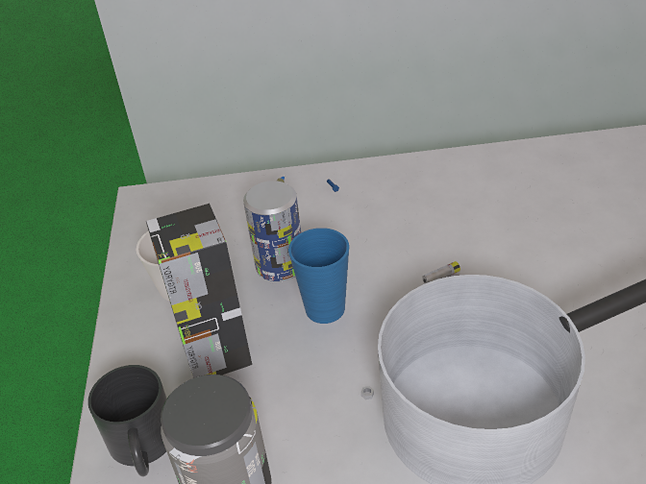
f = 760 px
[request] Order the jar at (213, 433) and the spot at (250, 296) by distance to the camera: which is closest?
[reply] the jar at (213, 433)
[request] Taking depth into account, what's the distance between the mug at (126, 403) and the jar at (213, 433) in cm?
[reply] about 21.8 centimeters
[request] How far does the box at (201, 290) sit from the cup at (321, 280) in cm?
[reply] about 14.9 centimeters
[request] Measure the straight-line distance from the spot at (250, 296) to the spot at (186, 202). [cm]
[reply] about 23.2 centimeters
